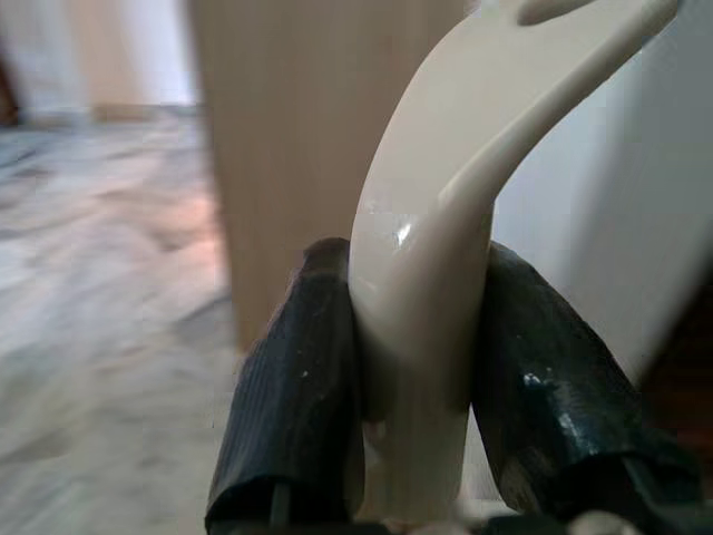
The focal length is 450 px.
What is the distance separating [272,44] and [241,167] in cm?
22.5

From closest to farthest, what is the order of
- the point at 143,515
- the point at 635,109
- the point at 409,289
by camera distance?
the point at 409,289 → the point at 635,109 → the point at 143,515

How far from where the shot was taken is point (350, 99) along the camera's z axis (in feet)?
2.654

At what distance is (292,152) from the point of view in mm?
834

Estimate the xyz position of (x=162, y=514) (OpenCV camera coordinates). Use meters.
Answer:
(-0.338, 0.441, 0.784)

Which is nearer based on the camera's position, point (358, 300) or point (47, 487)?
point (358, 300)

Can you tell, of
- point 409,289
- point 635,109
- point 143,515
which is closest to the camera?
point 409,289

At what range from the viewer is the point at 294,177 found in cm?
85.3

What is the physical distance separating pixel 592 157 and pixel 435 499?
33.9 centimetres

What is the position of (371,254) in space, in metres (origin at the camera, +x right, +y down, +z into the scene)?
(0.002, -0.001, 0.065)

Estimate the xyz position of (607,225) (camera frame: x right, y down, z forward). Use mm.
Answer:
(200, -29, 356)

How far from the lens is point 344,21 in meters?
0.785

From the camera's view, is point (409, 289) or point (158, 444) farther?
point (158, 444)

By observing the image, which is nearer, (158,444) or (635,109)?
(635,109)

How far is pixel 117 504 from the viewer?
798 mm

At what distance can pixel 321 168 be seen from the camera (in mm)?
847

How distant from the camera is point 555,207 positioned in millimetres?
410

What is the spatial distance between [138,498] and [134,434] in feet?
0.468

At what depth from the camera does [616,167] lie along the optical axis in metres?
0.329

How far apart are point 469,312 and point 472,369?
0.012 meters

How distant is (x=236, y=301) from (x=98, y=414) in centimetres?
36.8

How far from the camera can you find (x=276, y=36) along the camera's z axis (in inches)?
31.08

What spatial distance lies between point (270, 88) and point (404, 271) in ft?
2.696
